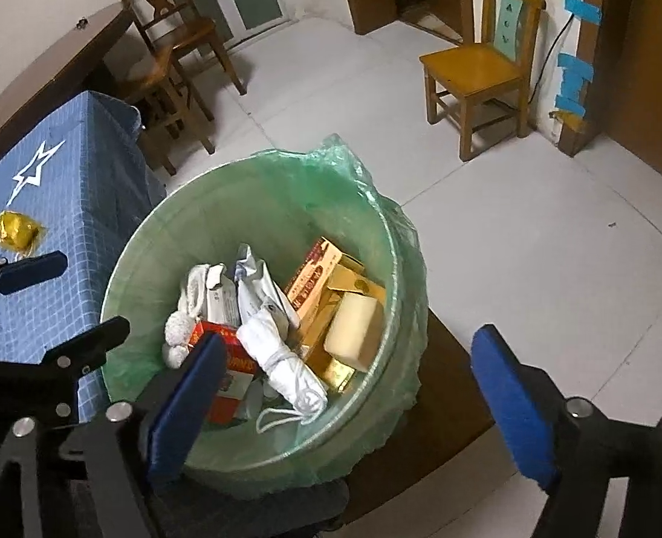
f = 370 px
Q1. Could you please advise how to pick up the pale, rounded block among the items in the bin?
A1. Grip it gently by its opposite sides and lift it straight up, clear of the bin's rim.

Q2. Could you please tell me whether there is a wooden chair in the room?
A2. Yes, there is.

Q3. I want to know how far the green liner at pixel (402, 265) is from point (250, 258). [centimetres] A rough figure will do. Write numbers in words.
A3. Eighteen centimetres

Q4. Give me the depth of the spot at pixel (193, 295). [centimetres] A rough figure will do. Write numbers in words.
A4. Thirty-one centimetres

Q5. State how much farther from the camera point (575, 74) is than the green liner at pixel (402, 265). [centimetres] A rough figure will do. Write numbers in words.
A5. Fifty-five centimetres

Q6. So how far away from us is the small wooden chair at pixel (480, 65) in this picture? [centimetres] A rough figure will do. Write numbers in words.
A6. Ninety-three centimetres

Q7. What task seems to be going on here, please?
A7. Putting items into or taking them out of a bin.

